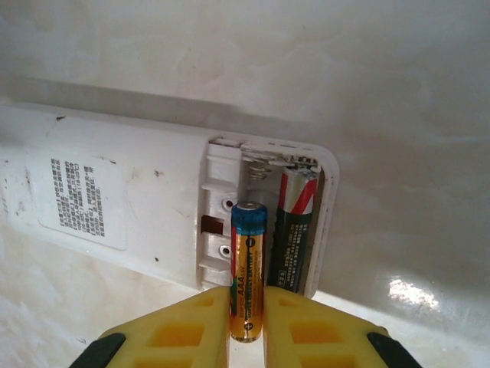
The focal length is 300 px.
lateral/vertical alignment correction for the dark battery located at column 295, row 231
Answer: Right 13 mm / up 26 mm.
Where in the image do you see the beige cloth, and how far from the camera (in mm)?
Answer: Not in view.
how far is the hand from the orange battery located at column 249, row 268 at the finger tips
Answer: ~15 mm.
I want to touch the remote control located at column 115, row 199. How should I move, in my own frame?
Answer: Left 42 mm / up 27 mm / forward 16 mm.
